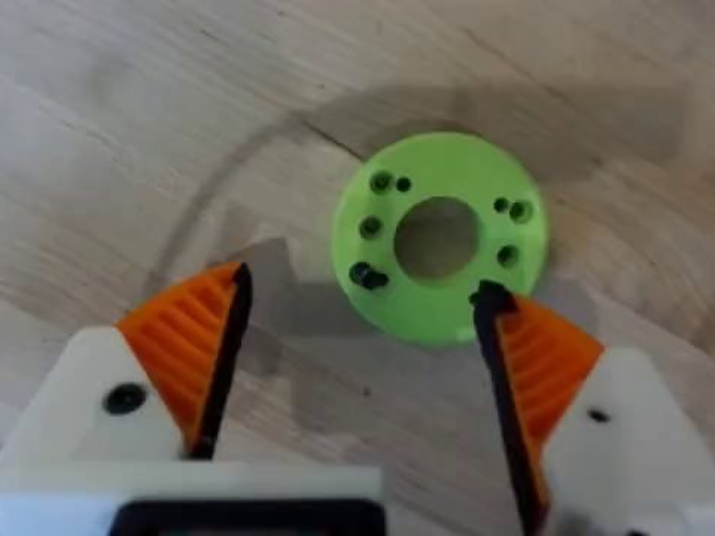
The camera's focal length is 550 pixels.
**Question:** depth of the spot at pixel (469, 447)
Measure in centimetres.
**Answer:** The spot at pixel (469, 447) sits about 25.9 centimetres away.

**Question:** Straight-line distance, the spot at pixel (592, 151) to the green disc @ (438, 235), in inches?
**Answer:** Around 2.9 inches.

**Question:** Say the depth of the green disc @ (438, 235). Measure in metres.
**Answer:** Approximately 0.235 metres.

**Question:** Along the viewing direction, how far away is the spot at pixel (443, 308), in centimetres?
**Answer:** The camera is 22.6 centimetres from the spot at pixel (443, 308).

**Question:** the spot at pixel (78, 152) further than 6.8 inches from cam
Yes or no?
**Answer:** Yes.

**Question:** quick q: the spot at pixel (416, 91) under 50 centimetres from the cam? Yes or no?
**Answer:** Yes.

